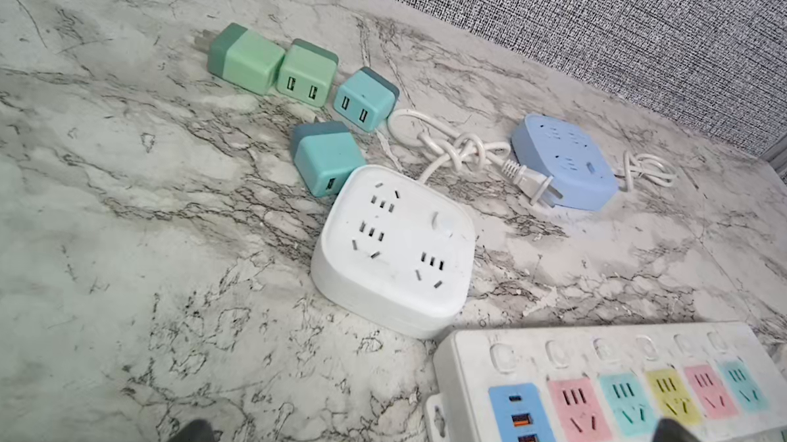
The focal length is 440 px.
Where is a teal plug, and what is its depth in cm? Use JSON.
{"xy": [325, 151], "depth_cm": 30.1}
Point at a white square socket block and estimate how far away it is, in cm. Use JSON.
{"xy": [391, 266], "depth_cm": 25.5}
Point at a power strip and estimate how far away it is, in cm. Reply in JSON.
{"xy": [553, 400], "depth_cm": 24.6}
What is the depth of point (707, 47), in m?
0.676
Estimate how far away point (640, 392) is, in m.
0.276
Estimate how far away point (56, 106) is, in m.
0.264
